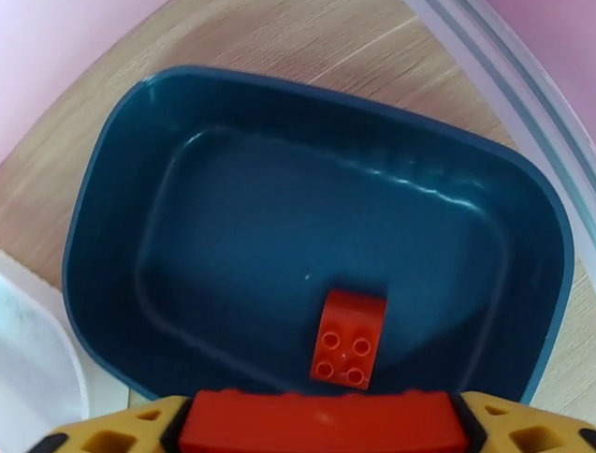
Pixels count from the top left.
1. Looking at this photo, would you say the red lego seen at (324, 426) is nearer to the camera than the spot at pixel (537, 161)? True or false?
True.
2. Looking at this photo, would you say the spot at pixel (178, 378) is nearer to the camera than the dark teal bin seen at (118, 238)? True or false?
True.
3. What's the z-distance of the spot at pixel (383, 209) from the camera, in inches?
Around 8.5 inches.
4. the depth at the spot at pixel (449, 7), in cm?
Around 24.7 centimeters.
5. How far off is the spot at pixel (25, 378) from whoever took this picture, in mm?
Around 275 millimeters.
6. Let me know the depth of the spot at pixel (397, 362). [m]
Around 0.205 meters.
